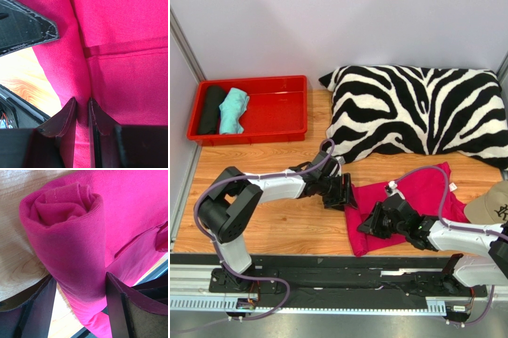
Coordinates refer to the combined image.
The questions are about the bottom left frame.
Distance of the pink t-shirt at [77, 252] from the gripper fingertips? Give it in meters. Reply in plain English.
The pink t-shirt at [77, 252] sits 0.05 meters from the gripper's fingertips.

